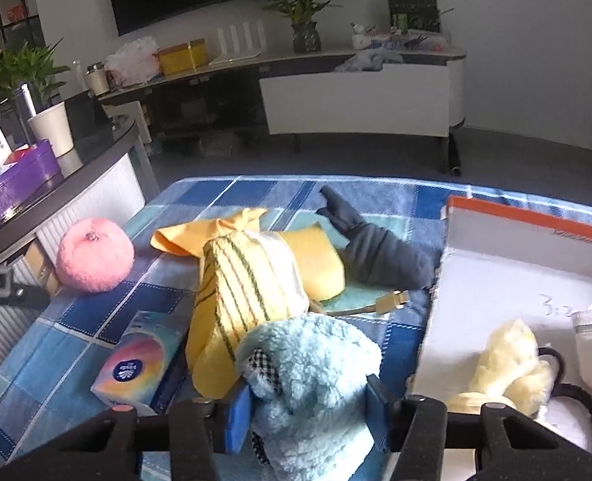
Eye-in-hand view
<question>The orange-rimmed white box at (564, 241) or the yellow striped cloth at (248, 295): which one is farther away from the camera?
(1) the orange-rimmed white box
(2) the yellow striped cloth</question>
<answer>(1) the orange-rimmed white box</answer>
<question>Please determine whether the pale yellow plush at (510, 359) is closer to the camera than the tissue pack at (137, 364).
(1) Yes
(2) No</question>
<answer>(1) Yes</answer>
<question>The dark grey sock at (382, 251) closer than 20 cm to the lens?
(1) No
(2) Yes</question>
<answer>(1) No</answer>
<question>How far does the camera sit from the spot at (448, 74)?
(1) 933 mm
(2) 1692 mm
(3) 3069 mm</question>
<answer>(1) 933 mm</answer>
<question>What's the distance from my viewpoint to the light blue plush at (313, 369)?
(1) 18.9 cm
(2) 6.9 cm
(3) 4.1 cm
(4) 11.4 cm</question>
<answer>(4) 11.4 cm</answer>
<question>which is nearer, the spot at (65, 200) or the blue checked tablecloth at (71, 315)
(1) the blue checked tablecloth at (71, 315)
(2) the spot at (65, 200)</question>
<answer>(1) the blue checked tablecloth at (71, 315)</answer>
